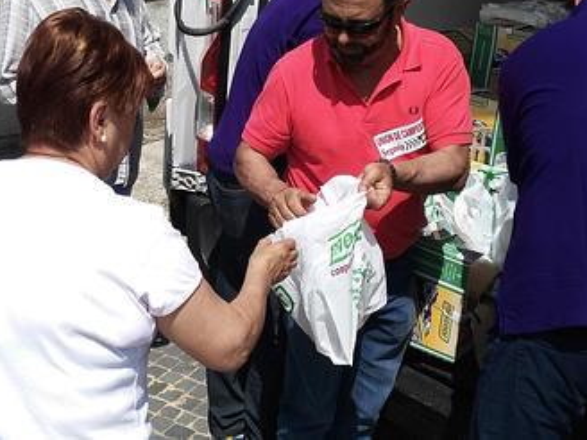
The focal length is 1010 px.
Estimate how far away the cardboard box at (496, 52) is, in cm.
365.6
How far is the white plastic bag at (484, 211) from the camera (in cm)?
278.1
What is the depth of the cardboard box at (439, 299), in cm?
277.9
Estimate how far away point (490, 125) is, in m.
3.289
